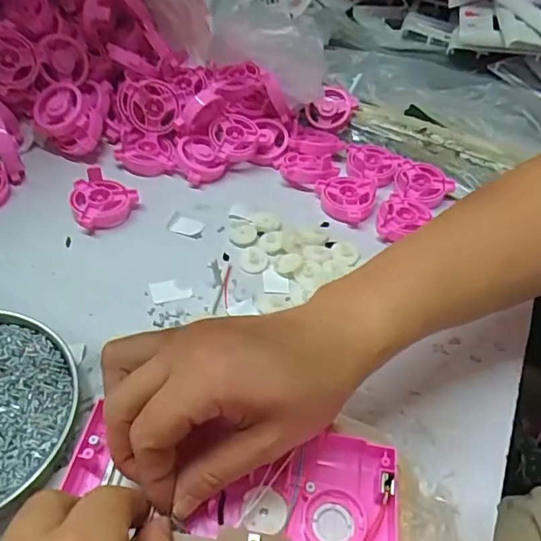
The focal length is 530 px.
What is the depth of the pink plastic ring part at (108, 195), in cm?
44.2
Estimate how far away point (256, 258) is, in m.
0.420
